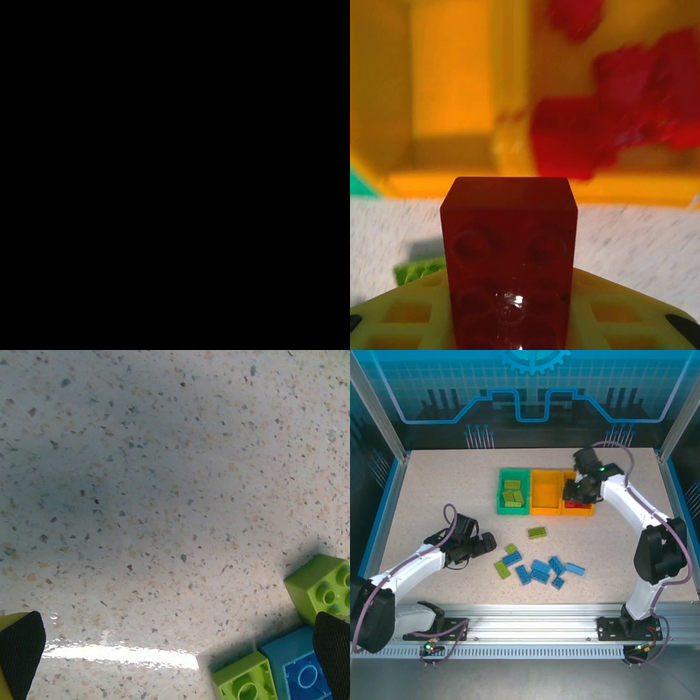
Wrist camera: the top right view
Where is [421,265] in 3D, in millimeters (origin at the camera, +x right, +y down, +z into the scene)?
(-91, 80, 245)

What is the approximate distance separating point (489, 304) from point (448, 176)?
145 mm

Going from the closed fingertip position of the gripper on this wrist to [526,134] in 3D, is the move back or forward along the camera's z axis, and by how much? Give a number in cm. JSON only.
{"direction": "forward", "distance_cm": 6.0}

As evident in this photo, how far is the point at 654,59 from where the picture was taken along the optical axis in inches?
6.84

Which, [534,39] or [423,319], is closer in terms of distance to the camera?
[423,319]

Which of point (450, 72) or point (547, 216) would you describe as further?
point (450, 72)

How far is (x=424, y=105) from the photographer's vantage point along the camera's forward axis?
24.6 cm

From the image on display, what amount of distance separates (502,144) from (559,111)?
46mm

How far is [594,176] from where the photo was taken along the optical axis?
180 millimetres

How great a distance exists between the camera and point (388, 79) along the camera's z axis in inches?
8.58

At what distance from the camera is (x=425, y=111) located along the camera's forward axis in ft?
0.808

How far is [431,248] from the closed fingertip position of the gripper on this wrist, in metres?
0.190

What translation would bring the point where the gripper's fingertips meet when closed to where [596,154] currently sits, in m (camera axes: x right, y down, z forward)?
(0.048, -0.048, 0.088)

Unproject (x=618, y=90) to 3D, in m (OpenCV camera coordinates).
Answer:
(0.055, -0.049, 0.171)

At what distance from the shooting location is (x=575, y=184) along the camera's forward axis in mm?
183

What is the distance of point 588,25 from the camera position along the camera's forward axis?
0.202 metres

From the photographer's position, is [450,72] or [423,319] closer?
[423,319]

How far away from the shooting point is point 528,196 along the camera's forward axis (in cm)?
6.9

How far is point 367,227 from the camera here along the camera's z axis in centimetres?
27.5

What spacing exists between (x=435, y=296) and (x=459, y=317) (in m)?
0.013

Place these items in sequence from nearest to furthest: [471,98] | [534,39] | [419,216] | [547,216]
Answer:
[547,216]
[534,39]
[471,98]
[419,216]

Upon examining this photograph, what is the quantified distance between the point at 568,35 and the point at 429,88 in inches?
4.80

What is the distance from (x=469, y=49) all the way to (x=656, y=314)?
9.06 inches

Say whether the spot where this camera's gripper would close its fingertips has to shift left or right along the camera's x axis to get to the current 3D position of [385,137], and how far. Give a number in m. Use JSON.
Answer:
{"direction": "left", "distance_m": 0.104}

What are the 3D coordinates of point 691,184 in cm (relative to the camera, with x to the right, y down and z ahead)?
(9.7, 0.5, 17.1)

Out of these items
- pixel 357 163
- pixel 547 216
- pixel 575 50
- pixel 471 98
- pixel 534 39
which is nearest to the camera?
pixel 547 216

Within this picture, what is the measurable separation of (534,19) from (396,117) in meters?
0.133
